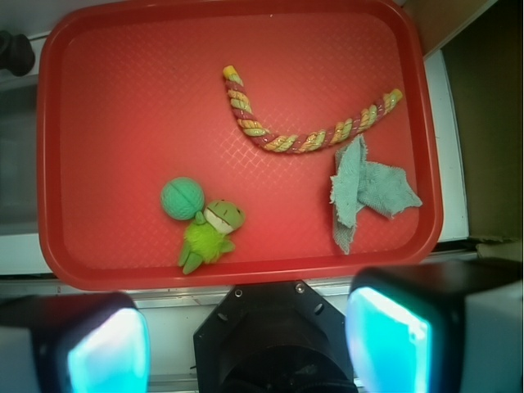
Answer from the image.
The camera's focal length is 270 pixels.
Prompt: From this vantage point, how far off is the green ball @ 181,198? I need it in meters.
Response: Approx. 0.237 m

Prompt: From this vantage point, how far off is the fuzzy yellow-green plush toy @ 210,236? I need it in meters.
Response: Approx. 0.241 m

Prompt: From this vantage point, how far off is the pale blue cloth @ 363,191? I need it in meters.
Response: Approx. 0.258 m

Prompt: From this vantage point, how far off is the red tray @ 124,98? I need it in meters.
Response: Approx. 0.269 m

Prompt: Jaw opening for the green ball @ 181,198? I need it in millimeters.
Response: Approx. 38 mm

